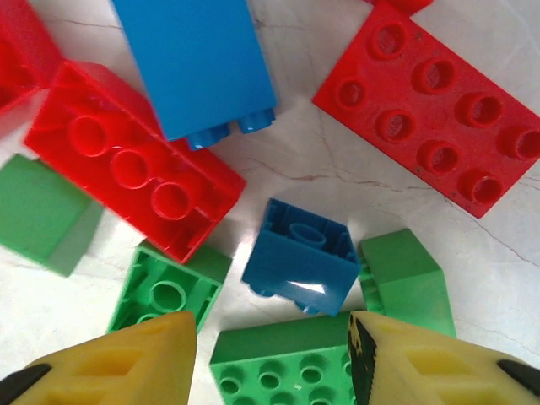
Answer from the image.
- The long blue brick at (x=198, y=63): how do the jaws need to move on all three axes to get there?
- left: 1.8 cm, then up: 6.7 cm, then forward: 2.2 cm
- How far am I from the green brick at (x=283, y=367), measured at the fingertips?
- approximately 4.5 cm
- Compute the x-y correction (tool frame, no approach) needed to point the gripper at the small blue brick at (x=299, y=257).
- right: 0.8 cm, then up: 1.5 cm
